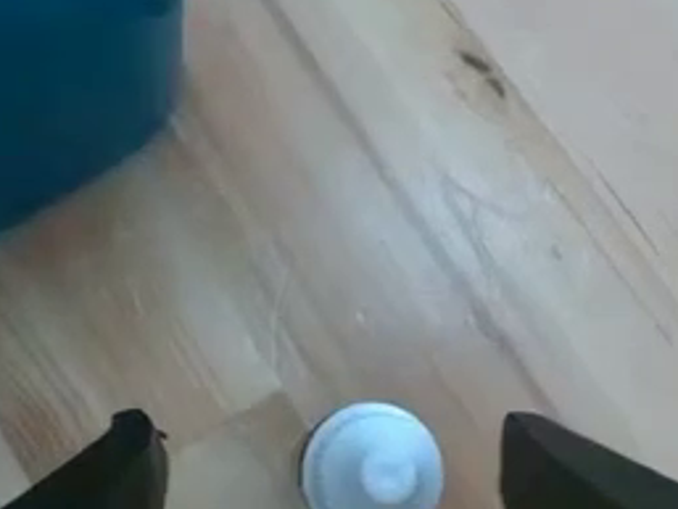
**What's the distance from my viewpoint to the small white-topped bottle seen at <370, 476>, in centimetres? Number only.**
10.1

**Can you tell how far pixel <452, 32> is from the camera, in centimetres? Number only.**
15.5

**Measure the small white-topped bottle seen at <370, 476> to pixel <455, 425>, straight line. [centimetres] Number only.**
4.0

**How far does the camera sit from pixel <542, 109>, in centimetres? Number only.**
15.2

